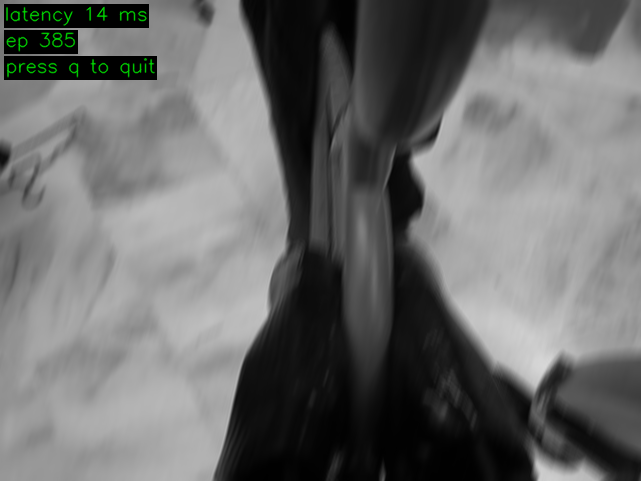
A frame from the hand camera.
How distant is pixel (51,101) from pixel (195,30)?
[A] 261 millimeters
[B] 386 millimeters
[B] 386 millimeters
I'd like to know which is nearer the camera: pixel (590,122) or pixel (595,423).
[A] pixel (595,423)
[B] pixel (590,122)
[A] pixel (595,423)
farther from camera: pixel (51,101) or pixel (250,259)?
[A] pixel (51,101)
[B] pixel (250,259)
[A] pixel (51,101)
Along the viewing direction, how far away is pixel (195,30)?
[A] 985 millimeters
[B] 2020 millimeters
[A] 985 millimeters
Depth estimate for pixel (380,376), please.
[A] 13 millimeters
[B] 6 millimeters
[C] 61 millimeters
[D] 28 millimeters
[C] 61 millimeters
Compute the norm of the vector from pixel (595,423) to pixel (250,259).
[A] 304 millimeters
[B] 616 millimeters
[B] 616 millimeters
